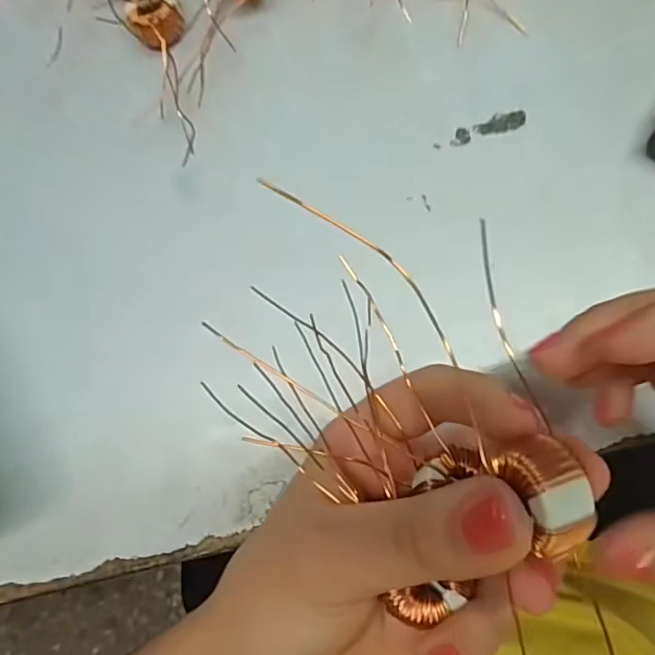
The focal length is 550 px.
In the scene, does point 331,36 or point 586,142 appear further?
point 331,36

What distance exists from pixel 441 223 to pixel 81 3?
0.623 ft

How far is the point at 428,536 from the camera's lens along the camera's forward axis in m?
0.117

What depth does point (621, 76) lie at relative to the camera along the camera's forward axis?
9.81 inches

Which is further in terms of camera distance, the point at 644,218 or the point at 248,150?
the point at 248,150

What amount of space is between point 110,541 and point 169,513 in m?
0.029

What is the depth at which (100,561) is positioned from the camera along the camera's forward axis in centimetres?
23.6

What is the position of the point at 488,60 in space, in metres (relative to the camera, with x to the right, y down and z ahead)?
(0.073, -0.118, 0.258)

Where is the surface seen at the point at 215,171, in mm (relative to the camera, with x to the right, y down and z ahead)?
(-50, -69, 261)

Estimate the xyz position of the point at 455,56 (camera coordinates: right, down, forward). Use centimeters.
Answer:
(5.8, -12.0, 25.8)

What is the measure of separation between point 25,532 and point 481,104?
275 mm

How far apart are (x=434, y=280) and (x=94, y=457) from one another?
0.546 ft

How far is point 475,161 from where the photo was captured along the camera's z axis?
24.9cm

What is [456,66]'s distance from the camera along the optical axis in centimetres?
25.8

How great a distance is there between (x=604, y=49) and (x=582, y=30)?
13mm

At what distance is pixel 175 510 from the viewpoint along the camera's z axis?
0.237m

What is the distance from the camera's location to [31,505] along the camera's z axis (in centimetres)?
24.3

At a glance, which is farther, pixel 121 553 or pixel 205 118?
pixel 205 118

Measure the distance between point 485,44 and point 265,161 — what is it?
0.111m

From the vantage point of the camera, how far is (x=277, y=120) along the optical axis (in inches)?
10.44

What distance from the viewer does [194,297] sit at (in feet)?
0.836
